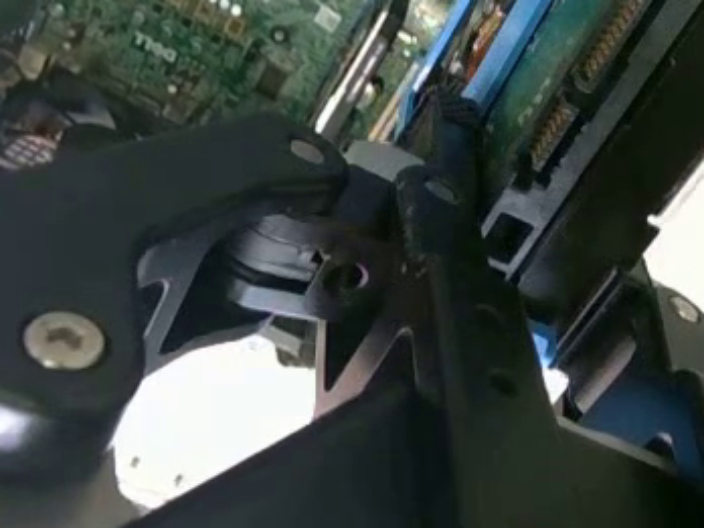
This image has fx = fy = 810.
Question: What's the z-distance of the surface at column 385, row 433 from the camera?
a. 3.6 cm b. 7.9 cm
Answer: b

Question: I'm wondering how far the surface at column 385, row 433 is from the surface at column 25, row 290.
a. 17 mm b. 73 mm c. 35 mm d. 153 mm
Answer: c

